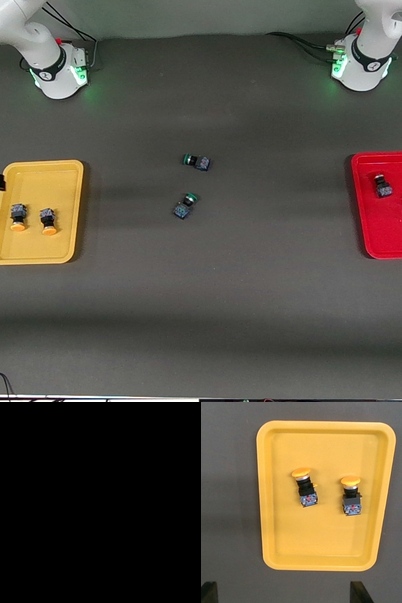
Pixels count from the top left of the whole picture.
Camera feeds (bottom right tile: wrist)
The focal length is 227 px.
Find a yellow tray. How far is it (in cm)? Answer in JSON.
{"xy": [275, 514], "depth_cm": 51.9}
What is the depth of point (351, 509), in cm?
48.0
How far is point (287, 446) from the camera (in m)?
0.463
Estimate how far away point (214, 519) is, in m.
0.530
